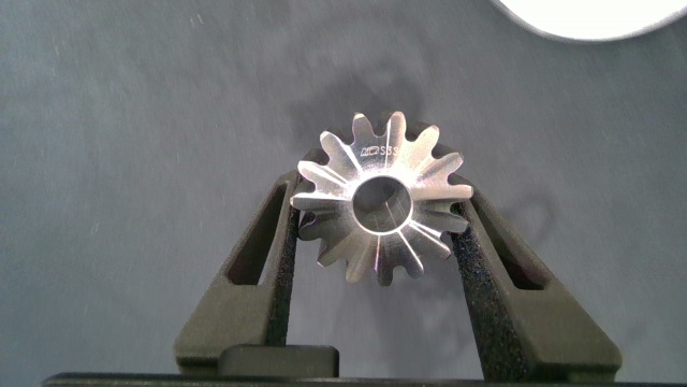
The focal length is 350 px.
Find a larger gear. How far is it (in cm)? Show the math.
Position in the image: (373, 224)
Edge pixels: (321, 238), (446, 153)
Apparent size = √((446 − 321)² + (238 − 153)²) = 151 px
Physical size ≈ 4.2 cm
Depth = focal length × physical size ÷ apparent size = 350 × 4.2 ÷ 151 = 9.7 cm
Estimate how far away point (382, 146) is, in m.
0.094
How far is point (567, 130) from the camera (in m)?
0.174
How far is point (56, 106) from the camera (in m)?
0.165
